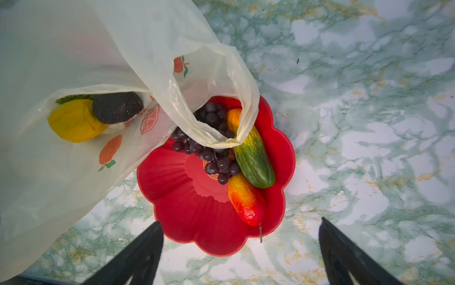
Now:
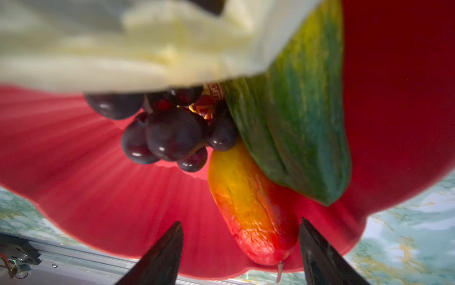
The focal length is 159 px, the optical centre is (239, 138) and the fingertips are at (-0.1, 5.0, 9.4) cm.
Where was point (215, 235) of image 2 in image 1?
[229, 226]
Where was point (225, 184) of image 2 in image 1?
[235, 186]
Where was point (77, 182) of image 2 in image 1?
[170, 199]
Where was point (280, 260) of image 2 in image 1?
[259, 222]
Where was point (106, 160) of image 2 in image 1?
[182, 190]
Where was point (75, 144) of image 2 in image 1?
[172, 182]
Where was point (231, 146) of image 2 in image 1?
[237, 172]
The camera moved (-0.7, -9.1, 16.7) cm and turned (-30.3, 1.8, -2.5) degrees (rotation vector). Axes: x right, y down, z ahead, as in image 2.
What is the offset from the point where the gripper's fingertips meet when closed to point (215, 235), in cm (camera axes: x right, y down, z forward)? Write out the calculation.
Match in image 1: (229, 226)
Lens distortion: small
Corrected for the turn = (229, 226) rotated by (30.3, -1.8, 2.5) degrees = (224, 134)
Disparity in y = 134 - 235 = -101 px
Pixels from centre = 134 - 138 = -4 px
Depth = (focal length * move down - pixels from centre * move ahead) / disparity = (159 * (-9.1) - (-4) * 16.7) / (-101) = (-1446.9 - (-66.8)) / (-101) = -1380.1 / (-101) = 13.7 cm
Right of the camera ≈ -2.1 cm
Down from the camera ≈ 7.8 cm
Offset = (right, down, depth) - fingertips = (-2.1, 7.8, 13.7) - (-0.1, 5.0, 9.4) = (-2.0, 2.8, 4.3) cm
If I closed now, would that point be between the fingertips? no
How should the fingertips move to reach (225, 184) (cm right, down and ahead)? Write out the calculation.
Match in image 1: (235, 186)
Lens distortion: small
Corrected for the turn = (235, 186) rotated by (30.3, -1.8, 2.5) degrees = (230, 100)
Disparity in y = 100 - 184 = -84 px
Pixels from centre = 100 - 138 = -38 px
Depth = (focal length * move down - pixels from centre * move ahead) / disparity = (159 * (-9.1) - (-38) * 16.7) / (-84) = (-1446.9 - (-634.6)) / (-84) = -812.3 / (-84) = 9.7 cm
Right of the camera ≈ -0.8 cm
Down from the camera ≈ 2.6 cm
Offset = (right, down, depth) - fingertips = (-0.8, 2.6, 9.7) - (-0.1, 5.0, 9.4) = (-0.7, -2.4, 0.3) cm
If I closed now, would that point be between the fingertips? no
